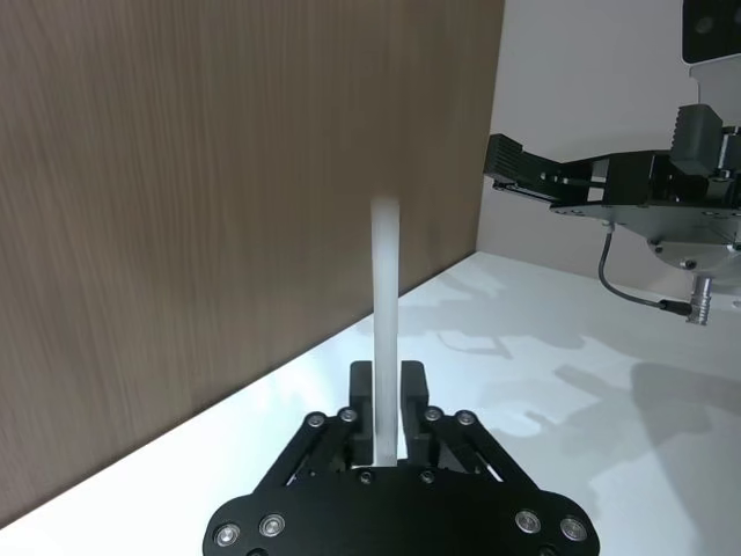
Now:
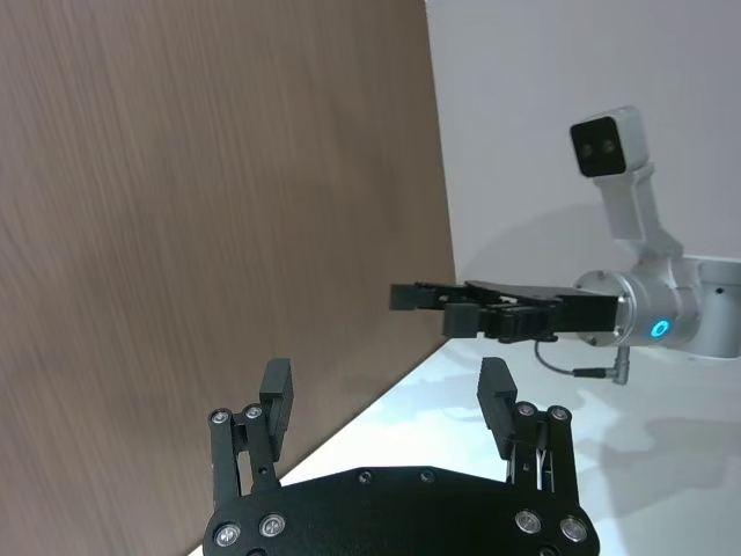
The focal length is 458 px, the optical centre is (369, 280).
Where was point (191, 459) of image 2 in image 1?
[200, 319]
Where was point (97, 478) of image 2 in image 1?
[96, 316]
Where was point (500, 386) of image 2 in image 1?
on the gripper
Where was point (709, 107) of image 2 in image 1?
out of view
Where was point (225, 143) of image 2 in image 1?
out of view
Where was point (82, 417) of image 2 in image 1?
[86, 238]
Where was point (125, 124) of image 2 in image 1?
out of view
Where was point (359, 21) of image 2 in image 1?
out of view
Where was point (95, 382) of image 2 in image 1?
[105, 199]
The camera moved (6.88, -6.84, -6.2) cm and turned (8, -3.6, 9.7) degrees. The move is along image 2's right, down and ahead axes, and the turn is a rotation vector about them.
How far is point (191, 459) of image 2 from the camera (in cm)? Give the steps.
Same point in image 1: (200, 319)
Lens distortion: small
With the camera's turn undone = (200, 319) rotated by (-8, 3.6, -9.7) degrees = (242, 409)
Shift in x = 242 - 191 = 51 px
Pixels from centre = 242 - 369 = -127 px
Depth = (focal length * move right - pixels from centre * move ahead) / shift = (458 * 6.88 - (-127) * (-6.2)) / 51 = (3151.04 - 787.4) / 51 = 2363.64 / 51 = 46.3 cm
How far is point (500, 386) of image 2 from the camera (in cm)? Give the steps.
Same point in image 1: it moves with the camera, so can't triangulate
Estimated depth ≈ 16.6 cm
